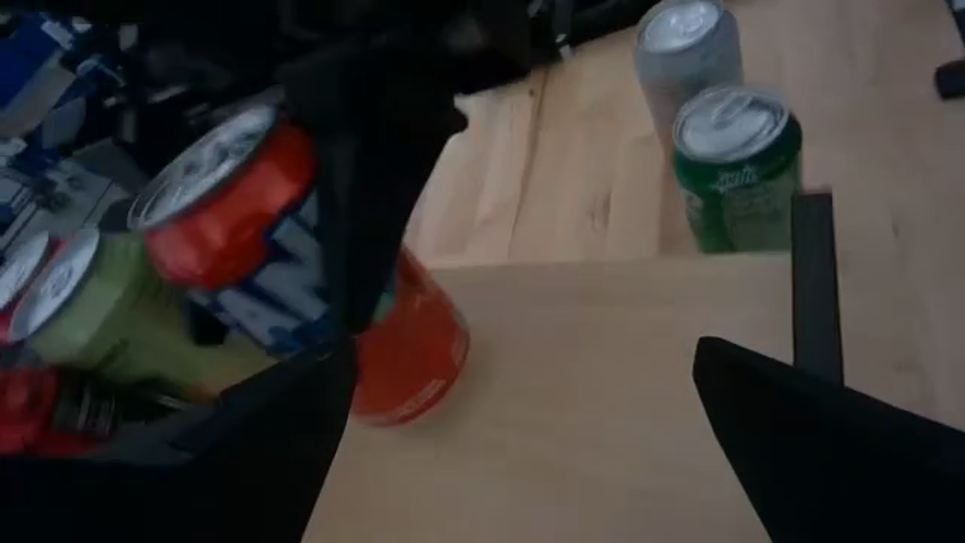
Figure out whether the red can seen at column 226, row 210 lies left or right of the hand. Left
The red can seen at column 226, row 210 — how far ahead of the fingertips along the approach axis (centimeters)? About 3.9 centimeters
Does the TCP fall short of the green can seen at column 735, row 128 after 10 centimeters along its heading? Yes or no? Yes
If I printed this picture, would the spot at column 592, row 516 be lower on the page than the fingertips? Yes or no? Yes
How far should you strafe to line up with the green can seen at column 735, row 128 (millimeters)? Right by 115 millimeters
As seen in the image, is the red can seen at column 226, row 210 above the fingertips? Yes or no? Yes
